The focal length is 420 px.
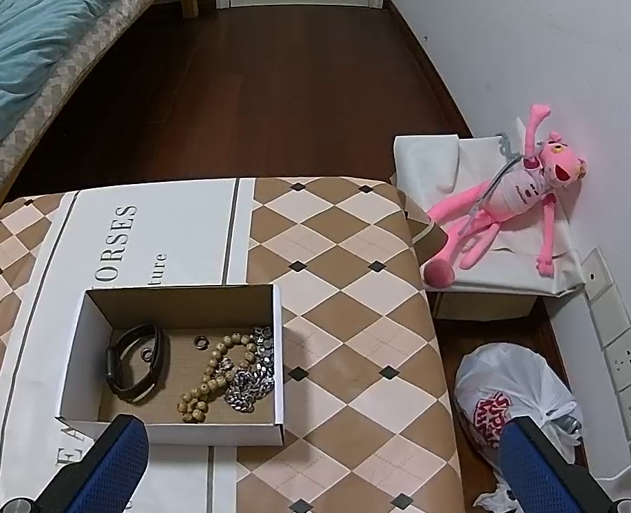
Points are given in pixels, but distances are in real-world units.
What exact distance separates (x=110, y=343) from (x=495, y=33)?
3.836 ft

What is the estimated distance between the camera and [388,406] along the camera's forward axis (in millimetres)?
352

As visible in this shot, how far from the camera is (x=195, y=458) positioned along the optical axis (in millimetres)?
317

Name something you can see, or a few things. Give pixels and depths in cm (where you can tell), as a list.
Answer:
- silver chain (253, 374)
- open white cardboard box (77, 360): 30.7 cm
- table (339, 450): 32.7 cm
- wooden bead bracelet (215, 378)
- plastic bag (518, 395): 64.0 cm
- black watch band (132, 364)

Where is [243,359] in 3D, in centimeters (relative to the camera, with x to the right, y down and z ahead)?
(-6.5, 9.2, 37.1)

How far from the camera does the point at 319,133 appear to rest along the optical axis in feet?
4.345

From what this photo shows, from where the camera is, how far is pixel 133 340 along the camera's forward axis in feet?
1.223

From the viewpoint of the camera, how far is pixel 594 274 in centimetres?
66.8

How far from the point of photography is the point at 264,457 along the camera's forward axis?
32.1cm

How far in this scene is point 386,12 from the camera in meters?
2.102

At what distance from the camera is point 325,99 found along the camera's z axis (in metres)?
1.448

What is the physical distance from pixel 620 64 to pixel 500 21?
0.501m

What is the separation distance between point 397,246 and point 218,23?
198.8cm

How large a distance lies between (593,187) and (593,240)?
0.102 metres

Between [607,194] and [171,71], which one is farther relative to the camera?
[171,71]

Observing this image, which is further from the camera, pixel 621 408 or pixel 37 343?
pixel 621 408

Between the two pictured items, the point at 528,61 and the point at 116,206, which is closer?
the point at 116,206

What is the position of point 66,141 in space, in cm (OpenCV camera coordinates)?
(-88.7, -43.4, 129.6)
